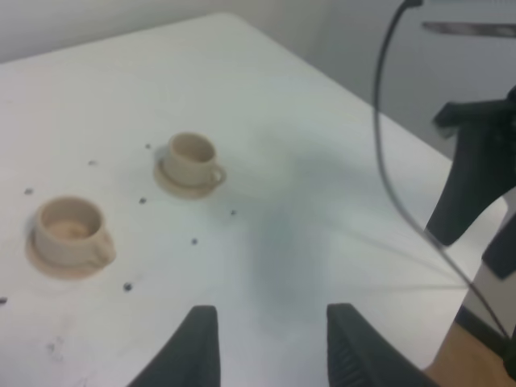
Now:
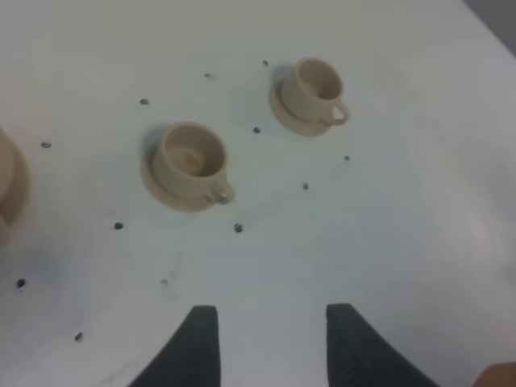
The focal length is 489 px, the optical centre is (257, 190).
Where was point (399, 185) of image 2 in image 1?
[286, 228]
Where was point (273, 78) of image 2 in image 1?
[156, 157]
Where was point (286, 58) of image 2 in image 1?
[166, 139]
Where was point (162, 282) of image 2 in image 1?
[48, 347]
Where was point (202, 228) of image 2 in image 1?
[89, 291]
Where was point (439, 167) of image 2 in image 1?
[322, 209]
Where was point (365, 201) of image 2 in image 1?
[255, 246]
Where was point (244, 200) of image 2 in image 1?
[132, 260]
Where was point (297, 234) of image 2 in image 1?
[188, 283]
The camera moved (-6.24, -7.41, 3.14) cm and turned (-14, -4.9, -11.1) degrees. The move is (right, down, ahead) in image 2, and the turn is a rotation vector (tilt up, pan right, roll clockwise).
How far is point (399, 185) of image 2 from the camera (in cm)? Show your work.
Same point in image 1: (286, 228)
Lens distortion: small
Without the rotation = (286, 228) rotated by (14, 4.9, 11.1) degrees = (332, 117)
Disparity in y = 117 - 185 = -68 px
Pixels from centre = 117 - 190 = -73 px
Depth = (focal length * move down - pixels from centre * move ahead) / disparity = (489 * (-7.41) - (-73) * 3.14) / (-68) = (-3623.49 - (-229.22)) / (-68) = -3394.27 / (-68) = 49.9 cm
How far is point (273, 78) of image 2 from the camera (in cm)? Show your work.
Same point in image 1: (156, 157)
Lens distortion: small
Without the rotation = (156, 157) rotated by (14, 4.9, 11.1) degrees = (215, 18)
Disparity in y = 18 - 78 = -60 px
Pixels from centre = 18 - 190 = -172 px
Depth = (focal length * move down - pixels from centre * move ahead) / disparity = (489 * (-7.41) - (-172) * 3.14) / (-60) = (-3623.49 - (-540.08)) / (-60) = -3083.41 / (-60) = 51.4 cm
